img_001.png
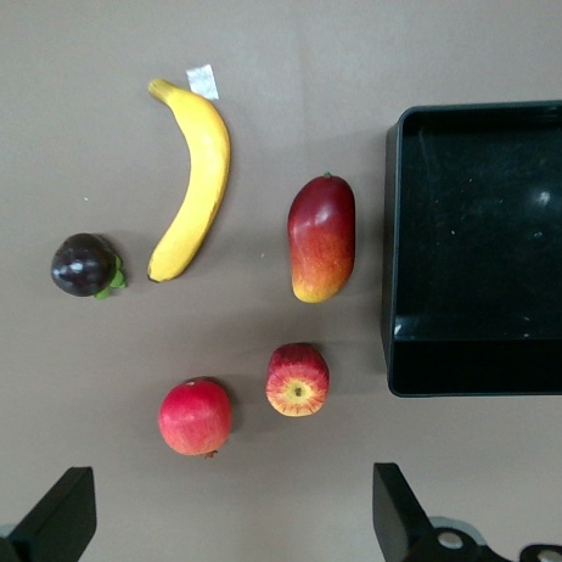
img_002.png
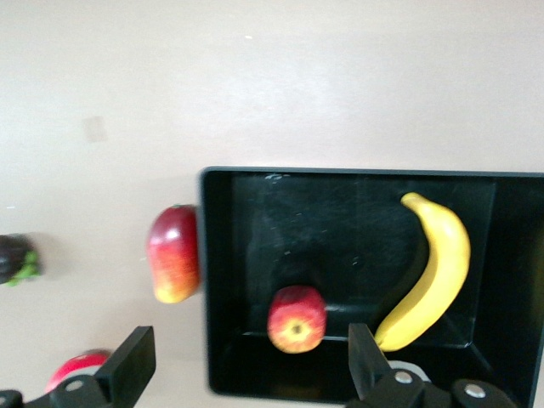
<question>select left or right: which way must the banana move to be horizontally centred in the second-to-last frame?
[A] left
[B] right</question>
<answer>[B] right</answer>
